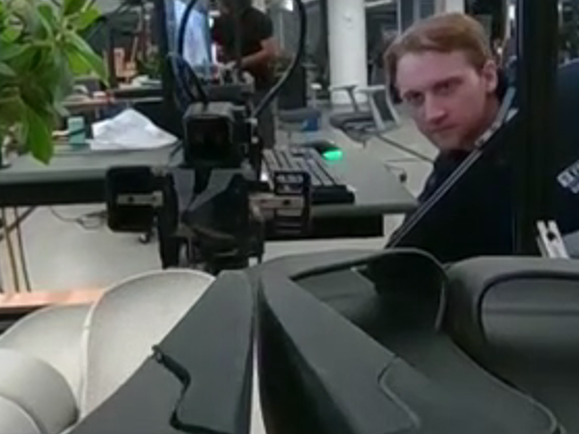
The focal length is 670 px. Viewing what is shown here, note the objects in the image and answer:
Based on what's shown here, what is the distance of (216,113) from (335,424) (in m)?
0.500

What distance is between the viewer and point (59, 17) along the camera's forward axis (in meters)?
0.464

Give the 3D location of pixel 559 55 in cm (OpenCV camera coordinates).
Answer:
(29.2, -17.9, 77.6)

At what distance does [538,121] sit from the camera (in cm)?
79.6

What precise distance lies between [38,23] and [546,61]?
1.835 feet

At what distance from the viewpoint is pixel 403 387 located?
0.232 ft

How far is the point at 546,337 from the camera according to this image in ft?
1.150

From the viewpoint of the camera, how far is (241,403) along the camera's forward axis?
0.218ft

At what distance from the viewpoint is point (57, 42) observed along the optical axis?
467mm

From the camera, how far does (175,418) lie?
0.061 metres

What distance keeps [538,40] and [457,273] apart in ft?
1.564

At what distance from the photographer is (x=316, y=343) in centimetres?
8.0

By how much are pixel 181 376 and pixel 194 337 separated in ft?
0.036

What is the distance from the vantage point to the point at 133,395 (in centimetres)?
6.5

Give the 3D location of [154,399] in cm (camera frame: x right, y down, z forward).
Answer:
(-1.3, 1.8, 6.4)

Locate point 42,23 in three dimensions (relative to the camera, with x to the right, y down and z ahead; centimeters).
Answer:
(-17.6, -13.8, 45.3)
